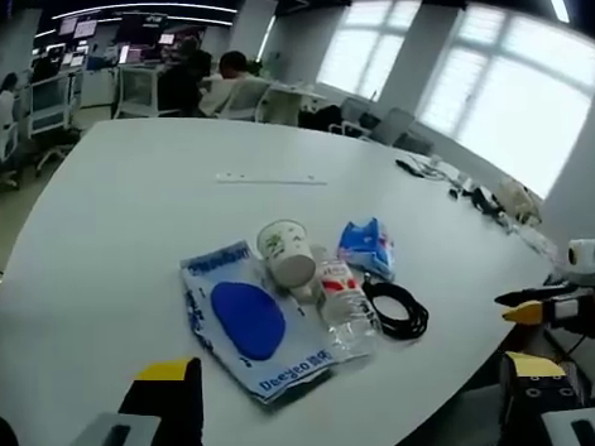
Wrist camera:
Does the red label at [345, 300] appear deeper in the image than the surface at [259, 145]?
no
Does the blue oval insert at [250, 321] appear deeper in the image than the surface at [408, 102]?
no
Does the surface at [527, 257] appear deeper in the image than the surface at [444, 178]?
no
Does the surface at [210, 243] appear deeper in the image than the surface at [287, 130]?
no
